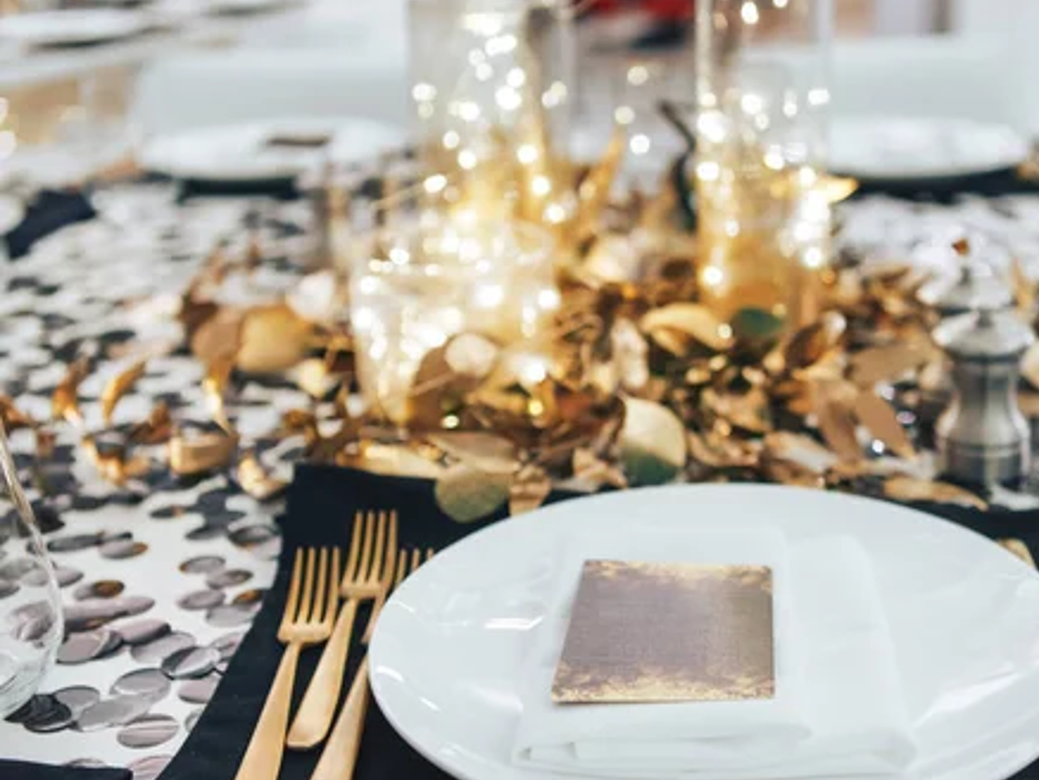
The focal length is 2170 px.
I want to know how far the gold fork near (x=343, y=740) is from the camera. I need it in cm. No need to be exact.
Approximately 83 centimetres

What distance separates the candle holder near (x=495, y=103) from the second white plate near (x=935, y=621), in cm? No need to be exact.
Approximately 60 centimetres

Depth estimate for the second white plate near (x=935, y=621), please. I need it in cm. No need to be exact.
Approximately 89 centimetres

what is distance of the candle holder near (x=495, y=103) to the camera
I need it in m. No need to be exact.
Approximately 1.36 metres

